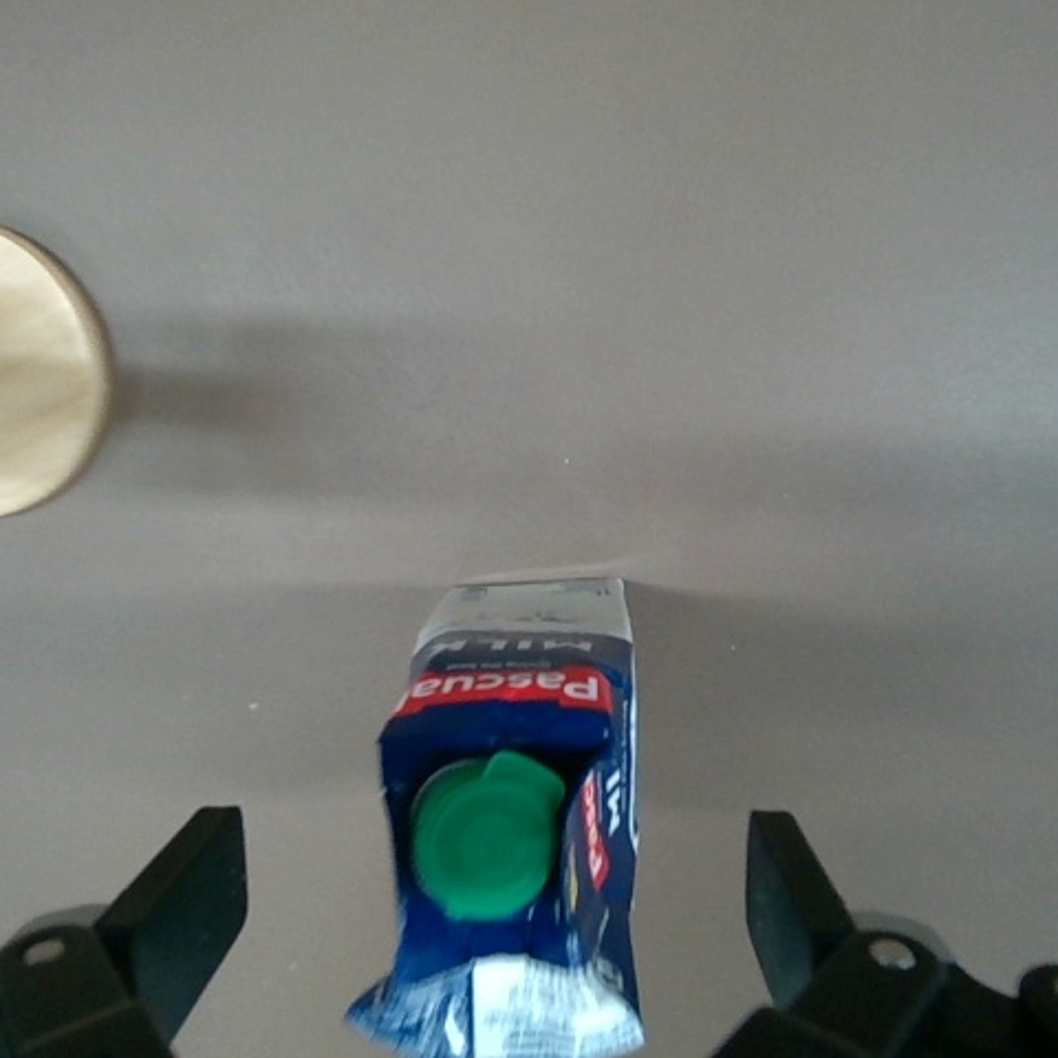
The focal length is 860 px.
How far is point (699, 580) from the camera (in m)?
0.369
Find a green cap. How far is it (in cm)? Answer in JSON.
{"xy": [481, 834], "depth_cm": 17.6}
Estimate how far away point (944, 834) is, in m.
0.385
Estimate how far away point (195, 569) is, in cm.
37.0
